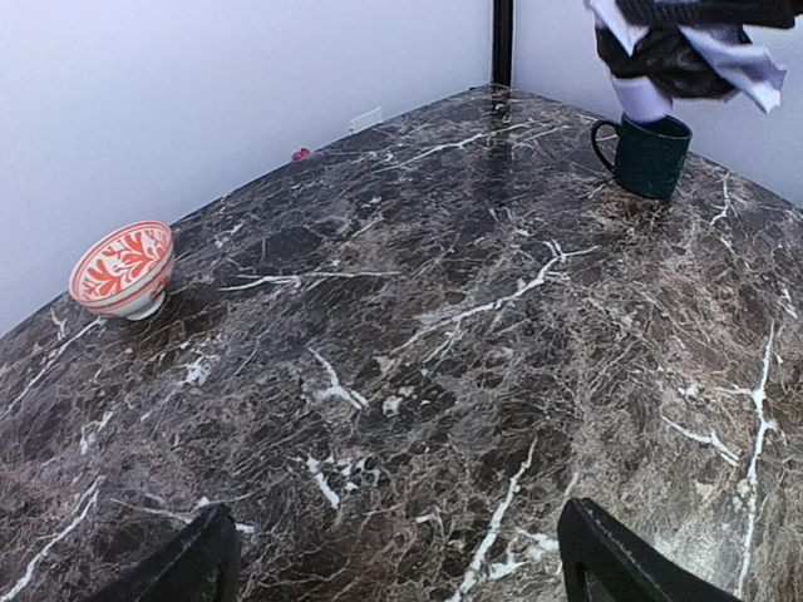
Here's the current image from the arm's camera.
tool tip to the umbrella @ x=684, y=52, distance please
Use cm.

The gap is 21 centimetres.

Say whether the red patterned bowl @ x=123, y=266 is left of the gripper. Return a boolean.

true

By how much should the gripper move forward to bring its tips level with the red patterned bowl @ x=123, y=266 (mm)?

Looks like 301 millimetres.

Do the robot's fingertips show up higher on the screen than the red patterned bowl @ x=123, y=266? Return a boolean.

False.

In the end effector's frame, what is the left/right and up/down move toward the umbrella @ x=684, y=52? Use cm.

Go 13 centimetres right and 13 centimetres up.

